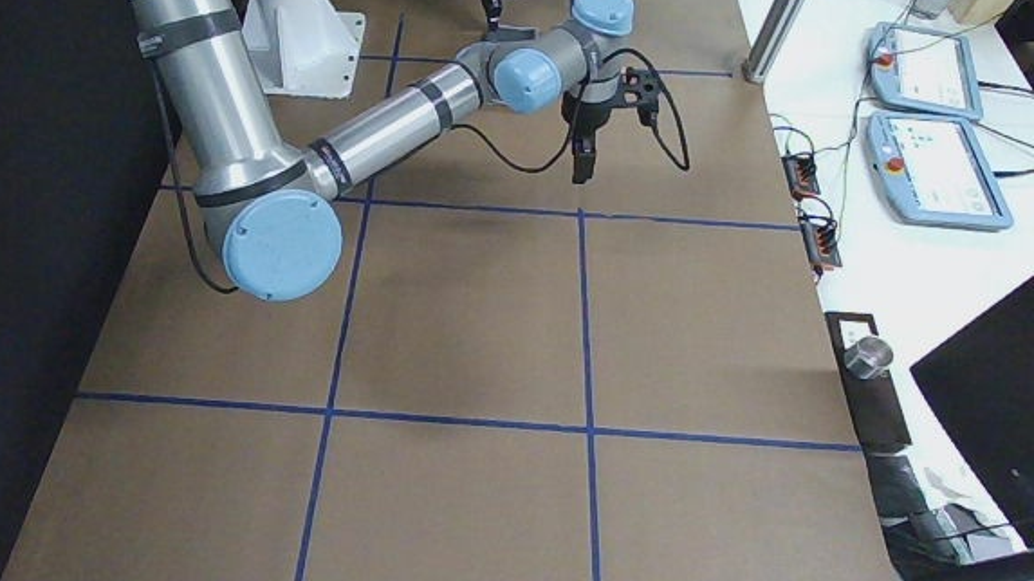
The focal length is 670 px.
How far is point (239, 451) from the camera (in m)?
0.986
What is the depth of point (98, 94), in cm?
119.0
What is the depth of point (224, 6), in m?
0.613
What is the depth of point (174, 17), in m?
0.590
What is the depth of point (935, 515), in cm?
101.3
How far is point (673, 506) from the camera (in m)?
0.946
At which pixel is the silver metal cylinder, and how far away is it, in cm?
(870, 356), 109.4 cm
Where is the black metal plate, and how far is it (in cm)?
(879, 419), 105.5 cm
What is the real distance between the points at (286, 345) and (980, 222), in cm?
135.7
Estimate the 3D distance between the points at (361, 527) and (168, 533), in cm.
26.8
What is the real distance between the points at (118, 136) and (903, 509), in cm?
148.8
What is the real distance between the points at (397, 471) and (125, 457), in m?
0.403
